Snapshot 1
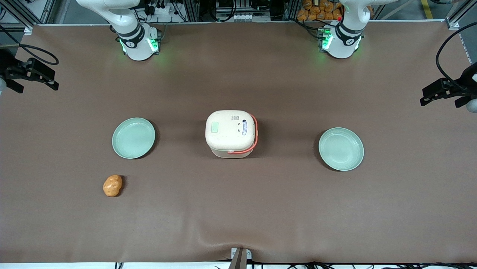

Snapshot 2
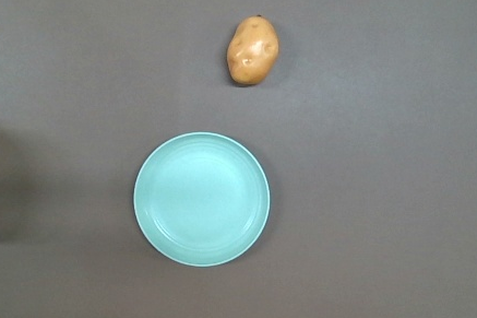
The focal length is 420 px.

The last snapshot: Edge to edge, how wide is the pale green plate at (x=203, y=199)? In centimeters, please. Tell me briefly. Around 19.8 centimetres across.
